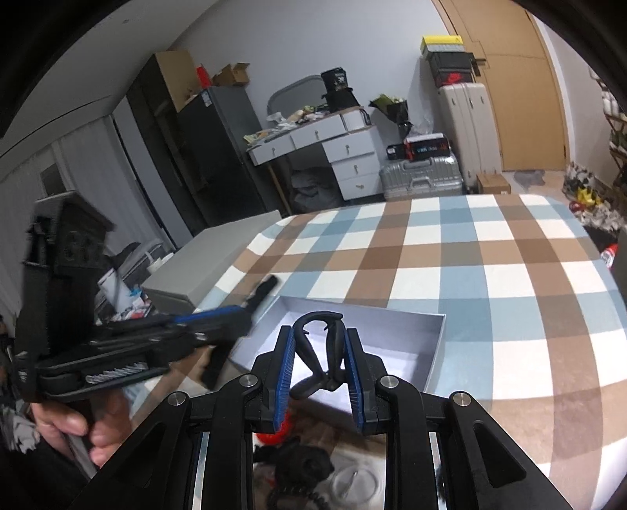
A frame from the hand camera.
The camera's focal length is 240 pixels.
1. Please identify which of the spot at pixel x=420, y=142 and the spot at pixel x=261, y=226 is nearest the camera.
the spot at pixel x=261, y=226
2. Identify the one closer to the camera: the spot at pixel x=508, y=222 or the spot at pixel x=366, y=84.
the spot at pixel x=508, y=222
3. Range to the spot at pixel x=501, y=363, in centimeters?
about 16.7 centimeters
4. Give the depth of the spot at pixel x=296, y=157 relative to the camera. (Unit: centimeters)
about 201.0 centimeters
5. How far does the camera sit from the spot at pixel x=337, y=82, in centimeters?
about 121.6 centimeters
